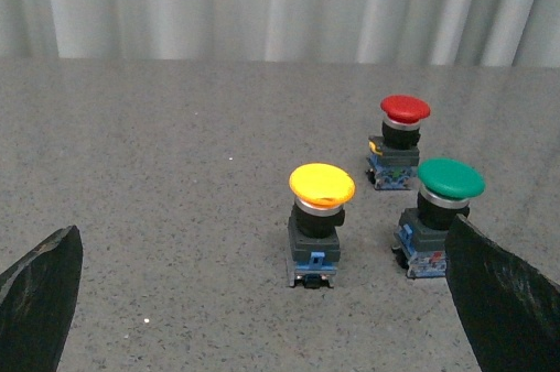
Looking at the yellow button located at (322,186), you'd find the gripper off to the left in this shot.
For the green button located at (450,178) to get to the yellow button located at (322,186), it must be dragged across the image to the left.
The green button located at (450,178) is the target; the vertical direction the red button located at (404,109) needs to travel in the image is down.
